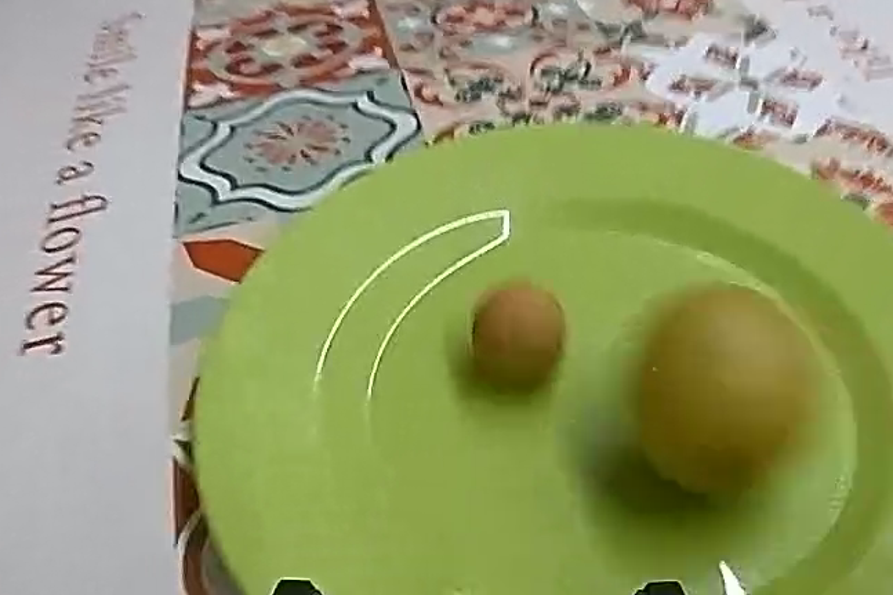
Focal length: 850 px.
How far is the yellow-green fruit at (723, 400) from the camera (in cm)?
19.5
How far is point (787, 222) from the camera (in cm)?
25.9
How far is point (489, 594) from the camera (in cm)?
19.1
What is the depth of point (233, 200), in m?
0.301
